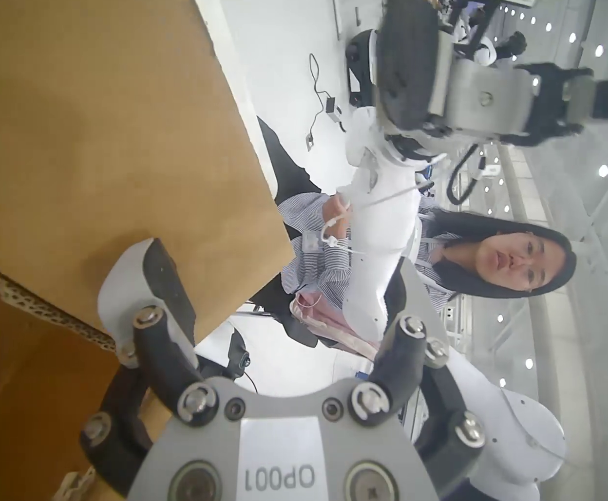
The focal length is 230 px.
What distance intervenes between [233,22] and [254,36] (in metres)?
0.170

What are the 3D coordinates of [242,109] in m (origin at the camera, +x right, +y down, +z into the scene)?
(-0.104, -0.241, 0.384)

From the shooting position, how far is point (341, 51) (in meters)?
2.226

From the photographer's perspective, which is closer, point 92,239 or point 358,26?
point 92,239

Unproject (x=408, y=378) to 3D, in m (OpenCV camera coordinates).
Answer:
(0.031, 0.038, 0.070)

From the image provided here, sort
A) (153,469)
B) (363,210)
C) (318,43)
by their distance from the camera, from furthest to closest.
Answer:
(318,43) → (363,210) → (153,469)

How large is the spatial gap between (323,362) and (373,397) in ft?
10.982

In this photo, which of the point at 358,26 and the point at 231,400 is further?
the point at 358,26

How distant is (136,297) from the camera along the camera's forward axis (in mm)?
76

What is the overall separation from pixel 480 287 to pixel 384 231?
0.456 m

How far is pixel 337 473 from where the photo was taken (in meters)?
0.051

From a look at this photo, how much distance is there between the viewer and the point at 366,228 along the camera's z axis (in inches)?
13.86

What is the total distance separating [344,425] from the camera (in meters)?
0.058

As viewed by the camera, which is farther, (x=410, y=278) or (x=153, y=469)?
(x=410, y=278)

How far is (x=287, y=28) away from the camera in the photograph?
4.757 feet

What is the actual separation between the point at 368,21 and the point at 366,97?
1.245 m

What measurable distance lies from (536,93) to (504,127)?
0.026 meters

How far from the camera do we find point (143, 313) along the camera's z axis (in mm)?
74

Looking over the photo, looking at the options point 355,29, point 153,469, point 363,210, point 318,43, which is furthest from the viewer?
point 355,29

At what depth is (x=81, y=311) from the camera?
102 millimetres

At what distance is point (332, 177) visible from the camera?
8.399 feet

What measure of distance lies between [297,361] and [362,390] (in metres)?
2.573

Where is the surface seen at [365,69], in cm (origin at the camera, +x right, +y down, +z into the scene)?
(62.8, -184.7, 231.2)
